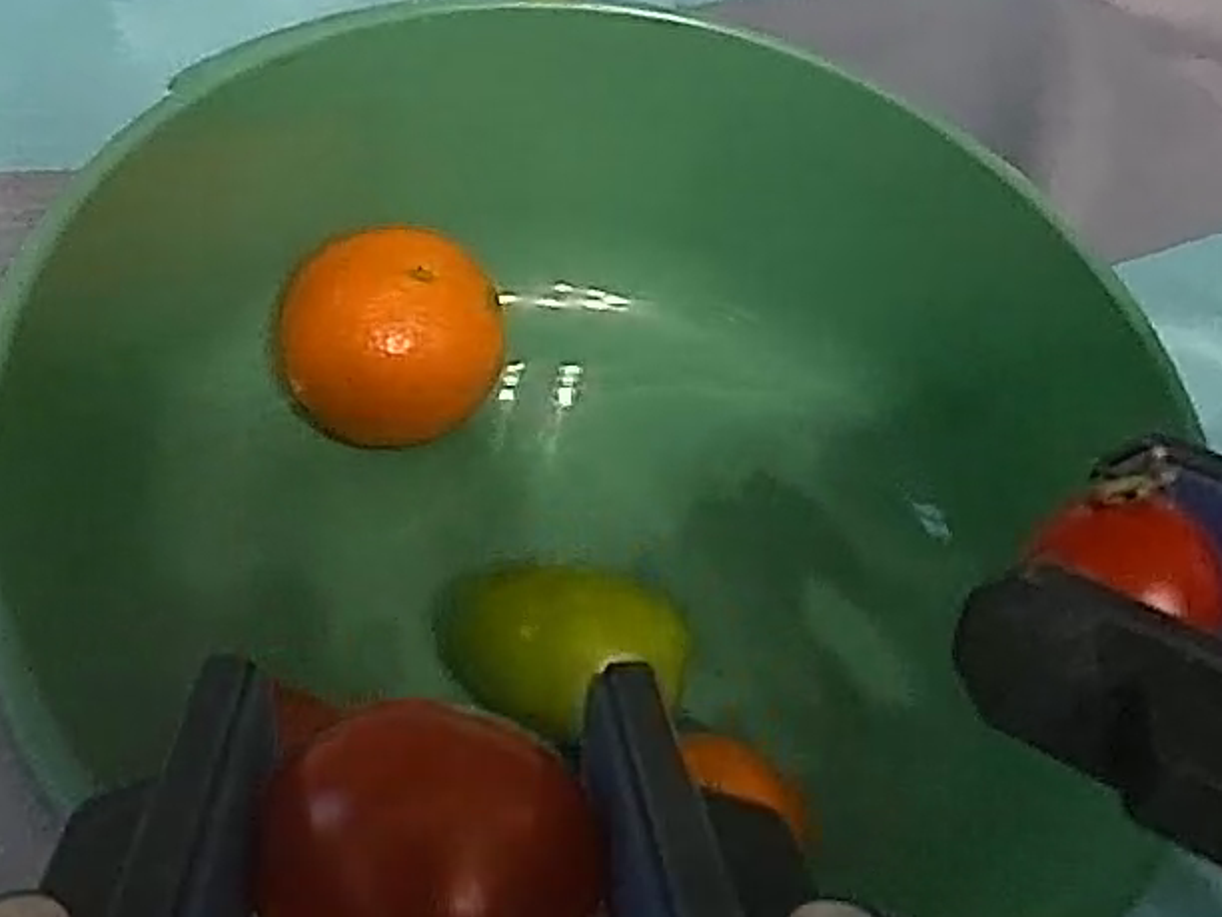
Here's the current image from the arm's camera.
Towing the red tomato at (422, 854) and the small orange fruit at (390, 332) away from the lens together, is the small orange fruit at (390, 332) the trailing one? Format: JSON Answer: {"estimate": "no"}
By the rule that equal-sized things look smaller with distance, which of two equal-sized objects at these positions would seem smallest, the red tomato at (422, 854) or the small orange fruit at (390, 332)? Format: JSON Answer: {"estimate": "the small orange fruit"}
